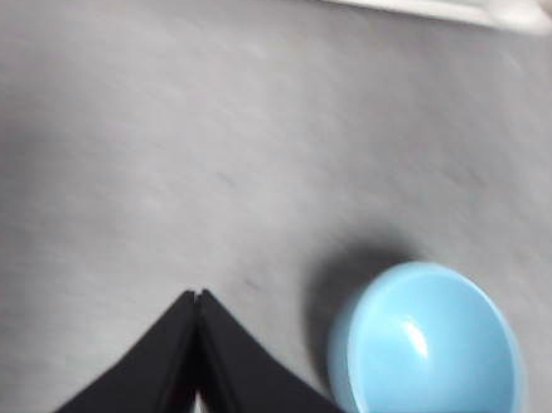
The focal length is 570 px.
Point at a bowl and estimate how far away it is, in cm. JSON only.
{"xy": [426, 348], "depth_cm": 38.9}
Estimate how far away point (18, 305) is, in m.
0.311
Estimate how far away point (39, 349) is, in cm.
30.8
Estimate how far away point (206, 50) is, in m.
0.398
